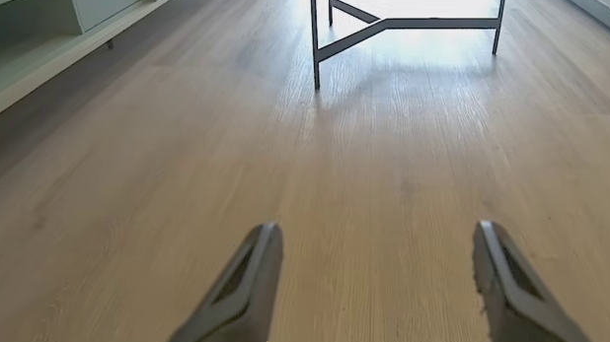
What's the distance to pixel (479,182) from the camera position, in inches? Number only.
38.6
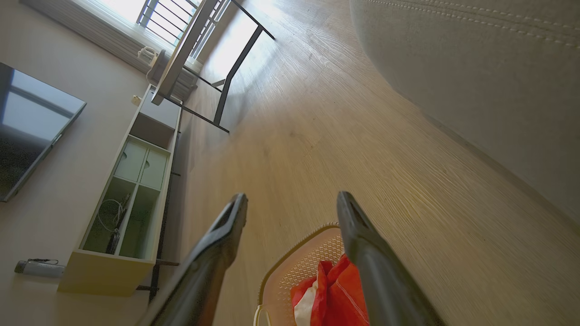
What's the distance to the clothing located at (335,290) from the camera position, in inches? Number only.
17.3
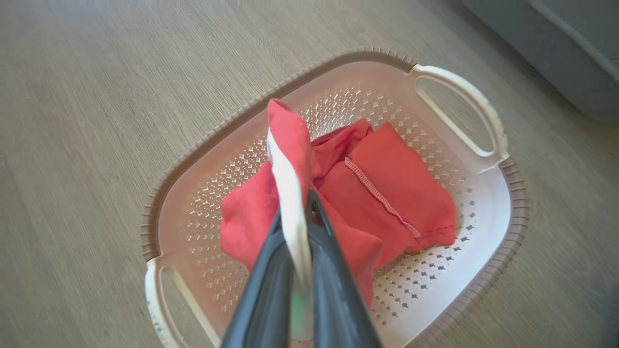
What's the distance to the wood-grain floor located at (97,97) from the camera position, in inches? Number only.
15.5
